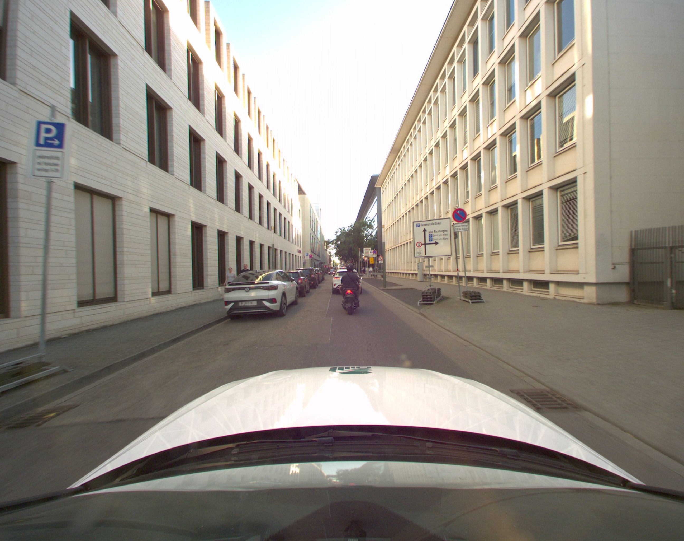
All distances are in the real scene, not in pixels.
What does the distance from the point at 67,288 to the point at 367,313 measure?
25.6 ft

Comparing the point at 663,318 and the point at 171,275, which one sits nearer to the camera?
the point at 663,318

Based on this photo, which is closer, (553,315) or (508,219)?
(553,315)

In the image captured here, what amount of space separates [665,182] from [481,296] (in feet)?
20.3

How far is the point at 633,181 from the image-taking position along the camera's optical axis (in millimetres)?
7524

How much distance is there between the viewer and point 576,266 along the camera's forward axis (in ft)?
27.2

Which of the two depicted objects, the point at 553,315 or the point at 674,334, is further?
the point at 553,315

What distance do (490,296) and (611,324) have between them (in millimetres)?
5154

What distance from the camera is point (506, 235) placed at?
1165 cm

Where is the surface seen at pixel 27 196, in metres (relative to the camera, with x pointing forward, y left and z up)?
(5.22, 6.50, 1.45)

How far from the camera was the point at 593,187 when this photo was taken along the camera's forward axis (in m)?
7.48

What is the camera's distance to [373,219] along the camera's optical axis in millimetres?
60112

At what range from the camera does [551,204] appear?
9.04 meters

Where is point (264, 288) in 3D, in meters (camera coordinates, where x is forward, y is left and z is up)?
(7.90, 2.55, -0.58)

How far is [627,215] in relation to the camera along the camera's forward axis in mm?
7551

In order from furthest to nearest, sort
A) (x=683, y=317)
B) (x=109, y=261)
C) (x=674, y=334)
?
(x=109, y=261), (x=683, y=317), (x=674, y=334)

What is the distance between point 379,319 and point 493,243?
8.62 meters

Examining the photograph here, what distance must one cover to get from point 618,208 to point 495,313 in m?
4.70

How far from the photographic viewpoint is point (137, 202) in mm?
8087

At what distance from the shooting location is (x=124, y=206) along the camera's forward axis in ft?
24.9

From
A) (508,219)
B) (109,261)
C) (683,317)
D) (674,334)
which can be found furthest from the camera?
(508,219)

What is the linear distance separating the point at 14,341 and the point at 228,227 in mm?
10517

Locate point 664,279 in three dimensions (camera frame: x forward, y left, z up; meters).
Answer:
(6.61, -8.20, -0.27)
